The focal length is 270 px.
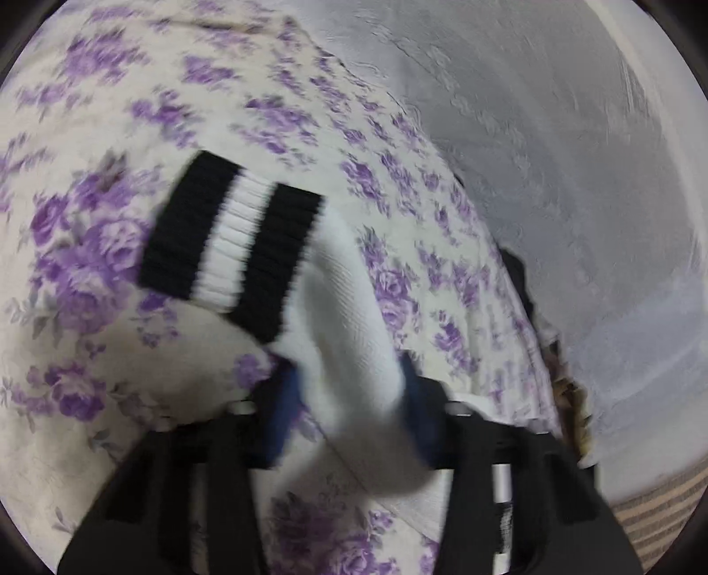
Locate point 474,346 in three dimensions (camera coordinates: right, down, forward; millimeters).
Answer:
(117, 53, 237)

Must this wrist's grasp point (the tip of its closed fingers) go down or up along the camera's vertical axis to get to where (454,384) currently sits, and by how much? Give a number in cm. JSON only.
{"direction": "down", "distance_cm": 3.5}

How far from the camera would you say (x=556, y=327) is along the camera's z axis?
53.6cm

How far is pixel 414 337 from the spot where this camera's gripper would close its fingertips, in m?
0.066

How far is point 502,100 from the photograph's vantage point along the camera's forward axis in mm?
371

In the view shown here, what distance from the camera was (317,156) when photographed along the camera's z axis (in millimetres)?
183

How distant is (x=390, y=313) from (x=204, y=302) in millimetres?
113

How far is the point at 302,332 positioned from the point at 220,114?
14.2 centimetres

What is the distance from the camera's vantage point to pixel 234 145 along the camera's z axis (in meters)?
0.130

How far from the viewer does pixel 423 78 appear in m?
0.401

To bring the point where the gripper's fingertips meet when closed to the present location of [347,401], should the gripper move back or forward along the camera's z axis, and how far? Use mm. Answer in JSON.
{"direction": "back", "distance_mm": 24}

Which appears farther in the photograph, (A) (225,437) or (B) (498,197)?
(B) (498,197)

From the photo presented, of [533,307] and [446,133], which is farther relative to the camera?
[533,307]

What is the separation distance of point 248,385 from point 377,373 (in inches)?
1.94

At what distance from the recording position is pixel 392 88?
1.368ft

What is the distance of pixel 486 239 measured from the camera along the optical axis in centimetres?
41.4

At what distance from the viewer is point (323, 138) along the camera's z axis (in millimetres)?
203

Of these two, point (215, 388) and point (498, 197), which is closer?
point (215, 388)

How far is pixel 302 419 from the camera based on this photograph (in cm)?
10.1

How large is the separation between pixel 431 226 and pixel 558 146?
1.311 ft

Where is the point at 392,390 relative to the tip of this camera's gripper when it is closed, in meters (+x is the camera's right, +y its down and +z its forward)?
(0.017, 0.004, -0.028)

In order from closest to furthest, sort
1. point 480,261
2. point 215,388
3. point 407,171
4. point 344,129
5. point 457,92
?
point 215,388 → point 344,129 → point 407,171 → point 480,261 → point 457,92

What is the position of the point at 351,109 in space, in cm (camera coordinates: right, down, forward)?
(0.0, -23.2, 29.4)

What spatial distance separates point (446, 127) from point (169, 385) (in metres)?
0.578

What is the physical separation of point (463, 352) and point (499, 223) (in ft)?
1.376

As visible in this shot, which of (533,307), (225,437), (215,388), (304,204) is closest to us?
(225,437)

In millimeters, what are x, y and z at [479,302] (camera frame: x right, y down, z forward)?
(152, 13, 299)
